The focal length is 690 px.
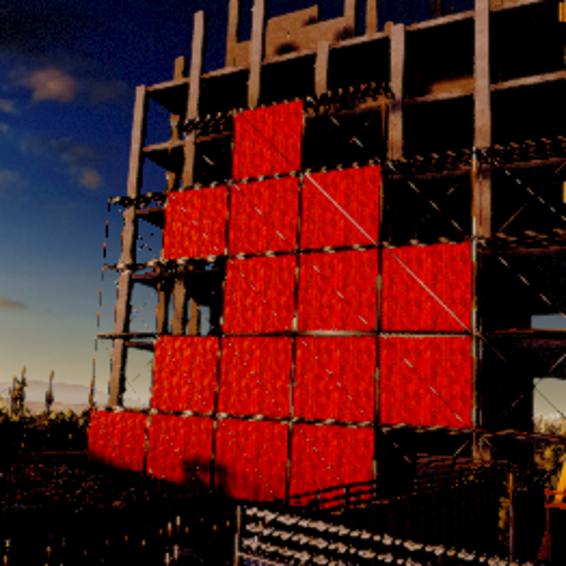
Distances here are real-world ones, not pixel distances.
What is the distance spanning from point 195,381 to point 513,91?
2045 cm

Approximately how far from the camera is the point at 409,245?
105ft

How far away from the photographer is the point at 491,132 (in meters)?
33.7

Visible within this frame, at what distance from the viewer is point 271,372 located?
1297 inches

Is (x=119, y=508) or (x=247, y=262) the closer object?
(x=119, y=508)

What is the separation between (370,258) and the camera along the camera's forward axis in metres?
32.1

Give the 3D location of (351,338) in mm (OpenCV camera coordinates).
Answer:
(2926, 2532, 31709)

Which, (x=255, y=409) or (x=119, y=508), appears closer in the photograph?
(x=119, y=508)

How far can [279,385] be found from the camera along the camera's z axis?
32.6 meters

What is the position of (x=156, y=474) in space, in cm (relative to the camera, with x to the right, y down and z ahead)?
(-650, 976, 3438)

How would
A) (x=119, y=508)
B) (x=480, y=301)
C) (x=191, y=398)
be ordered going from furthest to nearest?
1. (x=191, y=398)
2. (x=480, y=301)
3. (x=119, y=508)

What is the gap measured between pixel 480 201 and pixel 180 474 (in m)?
19.1

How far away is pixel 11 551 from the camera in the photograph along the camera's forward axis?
67.9 feet

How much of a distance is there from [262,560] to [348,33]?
4005 cm

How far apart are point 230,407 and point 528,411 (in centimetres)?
2125

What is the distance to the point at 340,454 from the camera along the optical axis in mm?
30785

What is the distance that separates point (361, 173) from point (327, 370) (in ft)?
30.6

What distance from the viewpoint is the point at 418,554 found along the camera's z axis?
1313cm

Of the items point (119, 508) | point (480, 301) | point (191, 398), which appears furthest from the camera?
point (191, 398)

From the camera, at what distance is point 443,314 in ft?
99.3

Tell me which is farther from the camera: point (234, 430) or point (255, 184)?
point (255, 184)

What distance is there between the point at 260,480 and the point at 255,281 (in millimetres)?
9518

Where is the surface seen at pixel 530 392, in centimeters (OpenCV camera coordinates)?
(1519, 690, 4524)
